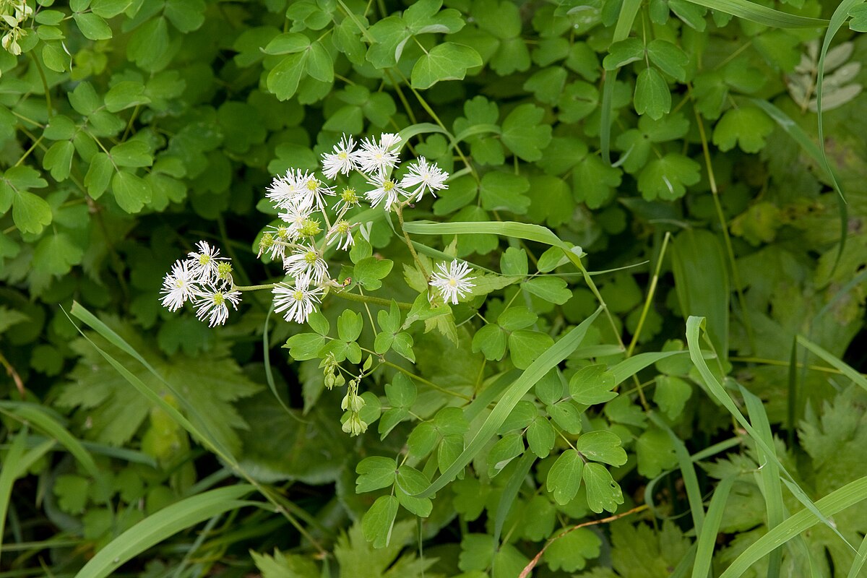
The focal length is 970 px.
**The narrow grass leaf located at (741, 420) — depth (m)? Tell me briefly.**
The depth of the narrow grass leaf located at (741, 420) is 0.41 m.

